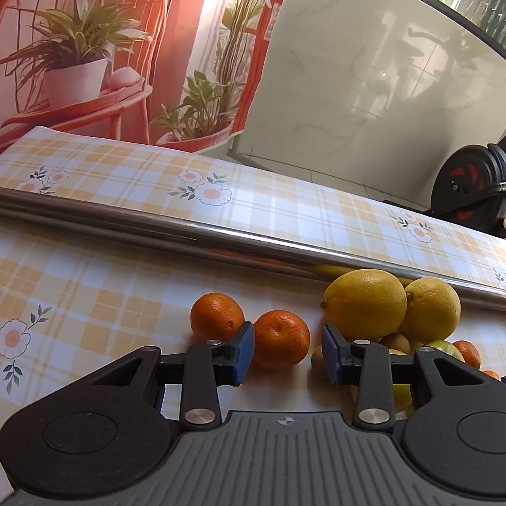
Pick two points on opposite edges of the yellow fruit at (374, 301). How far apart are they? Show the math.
Real size ≈ 6.1 cm
Edge pixels: (325, 318), (404, 291)
Size in the image = √((404 - 325)² + (318 - 291)²) = 83 px
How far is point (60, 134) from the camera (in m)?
0.306
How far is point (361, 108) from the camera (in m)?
1.161
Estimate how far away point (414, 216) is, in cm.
40.5
